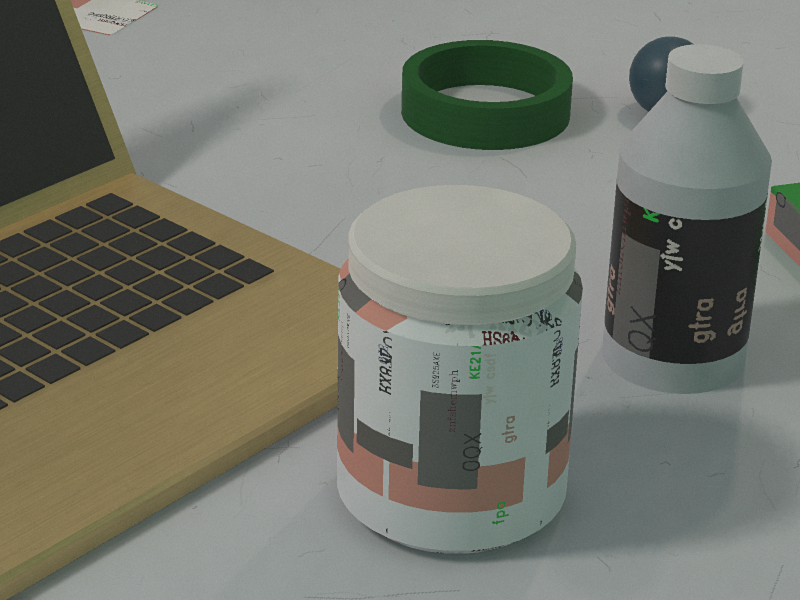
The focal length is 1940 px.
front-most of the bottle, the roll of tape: bottle
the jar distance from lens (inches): 26.5
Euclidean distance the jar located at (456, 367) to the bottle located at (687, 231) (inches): 6.0
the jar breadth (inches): 3.4
